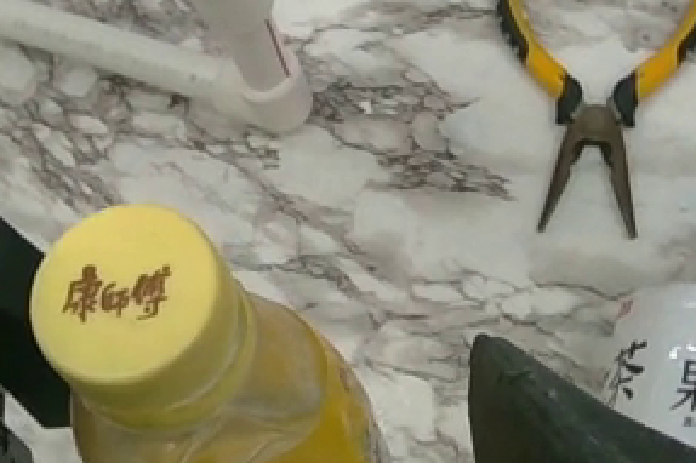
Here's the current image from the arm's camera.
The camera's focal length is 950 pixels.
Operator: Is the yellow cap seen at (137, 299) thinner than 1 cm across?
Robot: no
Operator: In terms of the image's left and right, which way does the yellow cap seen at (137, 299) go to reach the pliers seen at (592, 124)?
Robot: right
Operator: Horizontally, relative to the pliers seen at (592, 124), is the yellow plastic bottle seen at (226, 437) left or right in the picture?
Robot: left
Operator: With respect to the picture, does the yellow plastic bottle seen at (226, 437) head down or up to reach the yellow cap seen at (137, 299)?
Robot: up
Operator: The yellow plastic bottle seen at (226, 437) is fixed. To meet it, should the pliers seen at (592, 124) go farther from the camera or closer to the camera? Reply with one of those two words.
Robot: closer
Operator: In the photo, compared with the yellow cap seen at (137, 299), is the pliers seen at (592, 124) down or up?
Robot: up
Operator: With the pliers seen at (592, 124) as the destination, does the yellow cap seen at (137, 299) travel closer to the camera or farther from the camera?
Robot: farther
